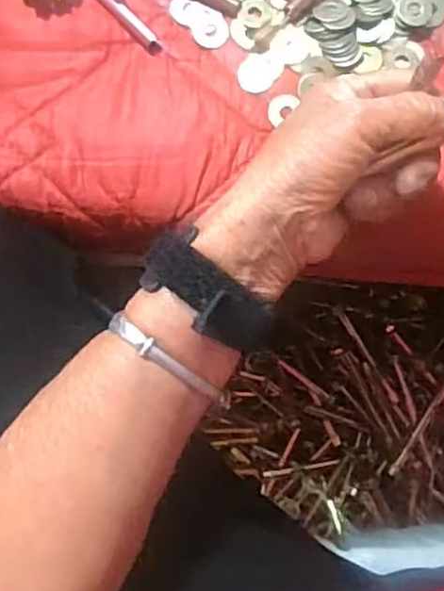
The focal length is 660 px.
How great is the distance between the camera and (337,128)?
0.278 metres

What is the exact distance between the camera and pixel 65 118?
37.9 cm

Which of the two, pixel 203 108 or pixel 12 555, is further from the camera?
pixel 203 108

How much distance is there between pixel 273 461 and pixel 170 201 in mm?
379

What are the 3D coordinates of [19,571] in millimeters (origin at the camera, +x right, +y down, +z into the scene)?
(-77, 105, 274)

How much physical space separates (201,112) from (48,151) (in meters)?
0.091

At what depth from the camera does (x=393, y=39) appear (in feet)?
1.259

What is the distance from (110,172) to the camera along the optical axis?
375 millimetres

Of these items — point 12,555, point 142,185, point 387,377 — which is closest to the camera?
point 12,555

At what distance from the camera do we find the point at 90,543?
0.284 m

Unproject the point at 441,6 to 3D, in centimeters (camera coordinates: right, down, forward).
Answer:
(13.7, -18.1, 38.6)

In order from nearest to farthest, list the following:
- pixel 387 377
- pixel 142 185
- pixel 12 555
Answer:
pixel 12 555 → pixel 142 185 → pixel 387 377

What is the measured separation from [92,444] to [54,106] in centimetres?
20.3

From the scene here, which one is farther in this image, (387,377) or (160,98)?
(387,377)

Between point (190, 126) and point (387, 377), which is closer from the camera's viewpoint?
point (190, 126)

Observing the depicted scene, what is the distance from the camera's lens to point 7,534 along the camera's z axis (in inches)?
10.98

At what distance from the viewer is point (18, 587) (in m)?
0.271

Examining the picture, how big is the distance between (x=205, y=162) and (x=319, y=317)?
33.6 cm

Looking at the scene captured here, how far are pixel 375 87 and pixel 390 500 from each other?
0.466m

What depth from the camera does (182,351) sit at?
0.289 m

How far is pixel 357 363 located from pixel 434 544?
17.6cm

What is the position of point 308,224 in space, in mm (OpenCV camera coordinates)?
(40, -32, 296)

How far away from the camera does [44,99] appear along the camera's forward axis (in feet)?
1.257
